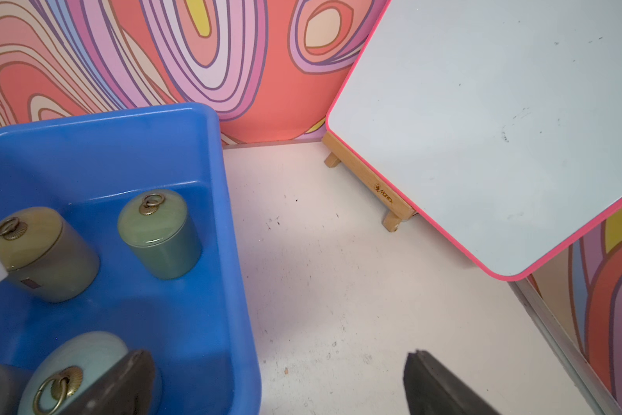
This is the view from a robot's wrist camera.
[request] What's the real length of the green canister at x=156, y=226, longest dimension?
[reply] About 11.0cm
